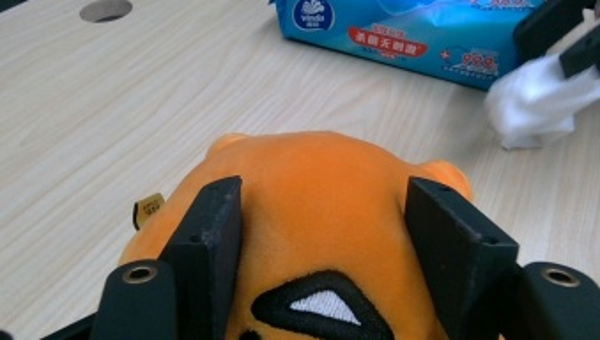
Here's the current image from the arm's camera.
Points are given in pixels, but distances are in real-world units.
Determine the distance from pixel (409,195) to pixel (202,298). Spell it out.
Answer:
six centimetres
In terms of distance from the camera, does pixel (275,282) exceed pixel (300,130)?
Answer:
nope
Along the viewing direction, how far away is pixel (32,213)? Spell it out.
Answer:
twenty-two centimetres
